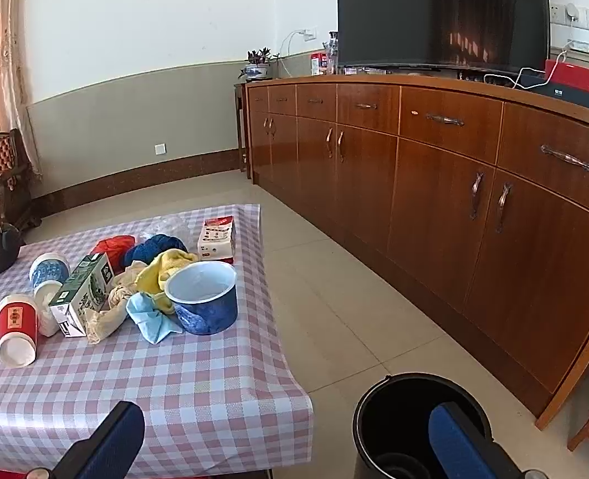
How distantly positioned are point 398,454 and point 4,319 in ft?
2.54

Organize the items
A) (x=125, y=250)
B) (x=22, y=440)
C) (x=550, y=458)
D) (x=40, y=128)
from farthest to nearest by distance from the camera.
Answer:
(x=40, y=128) → (x=550, y=458) → (x=125, y=250) → (x=22, y=440)

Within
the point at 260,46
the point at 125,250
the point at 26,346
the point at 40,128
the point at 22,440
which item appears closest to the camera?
the point at 22,440

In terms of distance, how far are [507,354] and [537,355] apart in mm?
106

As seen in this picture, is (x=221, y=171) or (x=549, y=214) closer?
(x=549, y=214)

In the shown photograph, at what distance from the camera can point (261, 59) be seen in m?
2.43

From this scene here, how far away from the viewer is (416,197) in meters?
1.04

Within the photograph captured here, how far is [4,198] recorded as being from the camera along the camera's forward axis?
168.8 cm

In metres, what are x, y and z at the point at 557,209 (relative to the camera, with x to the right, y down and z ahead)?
(0.582, -0.099, 0.594)

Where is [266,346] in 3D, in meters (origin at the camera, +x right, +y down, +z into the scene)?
(-0.032, 0.119, 0.365)

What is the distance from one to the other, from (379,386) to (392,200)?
75.8cm

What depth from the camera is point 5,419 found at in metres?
0.23

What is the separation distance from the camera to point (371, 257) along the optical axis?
4.448 feet

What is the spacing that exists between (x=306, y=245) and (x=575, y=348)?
3.999 feet

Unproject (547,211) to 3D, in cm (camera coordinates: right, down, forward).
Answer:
(57.3, -9.5, 62.1)

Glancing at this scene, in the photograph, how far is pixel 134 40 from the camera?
221.2cm

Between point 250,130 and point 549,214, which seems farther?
point 250,130

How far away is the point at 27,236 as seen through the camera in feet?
6.65

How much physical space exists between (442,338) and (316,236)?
847 mm

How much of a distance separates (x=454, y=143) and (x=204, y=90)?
2.33 metres

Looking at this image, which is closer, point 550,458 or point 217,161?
point 550,458

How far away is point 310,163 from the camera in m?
1.67

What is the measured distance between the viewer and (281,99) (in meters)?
1.80
